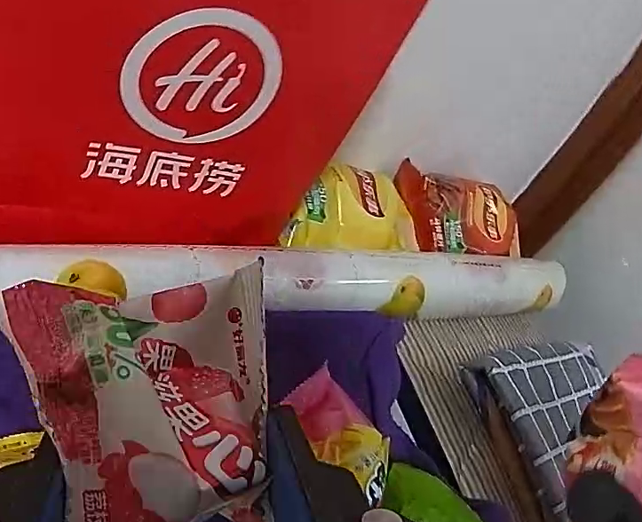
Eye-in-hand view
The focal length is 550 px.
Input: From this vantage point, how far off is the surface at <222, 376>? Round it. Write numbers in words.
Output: Eleven centimetres.
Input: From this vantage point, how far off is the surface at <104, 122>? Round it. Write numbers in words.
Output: Twenty-six centimetres.
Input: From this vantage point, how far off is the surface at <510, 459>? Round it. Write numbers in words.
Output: Forty-three centimetres.
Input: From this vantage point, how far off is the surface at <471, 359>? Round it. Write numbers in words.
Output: Forty-seven centimetres.
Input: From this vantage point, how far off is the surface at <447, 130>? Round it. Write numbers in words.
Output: Fifty-eight centimetres.
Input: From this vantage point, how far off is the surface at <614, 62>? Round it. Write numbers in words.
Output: Sixty centimetres.
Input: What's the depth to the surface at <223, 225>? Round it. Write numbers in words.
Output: Thirty-six centimetres.
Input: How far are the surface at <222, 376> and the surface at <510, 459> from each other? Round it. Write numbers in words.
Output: Thirty-nine centimetres.
